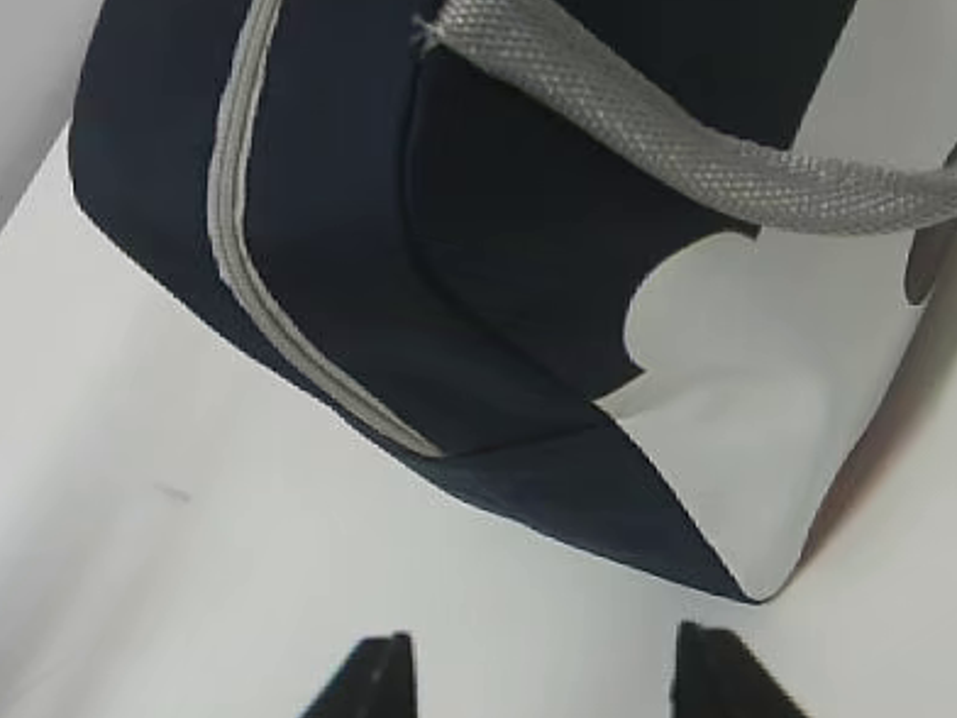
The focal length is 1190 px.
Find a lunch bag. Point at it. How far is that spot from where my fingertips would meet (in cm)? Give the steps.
Where the fingertips would meet: pixel (539, 714), depth ≈ 12.1 cm
Lunch bag: pixel (499, 194), depth ≈ 24.2 cm
Forward = object depth − fingertip depth = 24.2 − 12.1 = 12.1 cm
Right of the fingertips ≈ -0.9 cm
Down from the fingertips ≈ -8.0 cm
Total distance = √(forward² + right² + down²) = √(12.1² + (-0.9)² + (-8.0)²) = 14.5 cm
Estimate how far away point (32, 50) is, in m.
0.834
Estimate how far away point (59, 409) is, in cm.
66.5
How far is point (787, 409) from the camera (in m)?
0.324
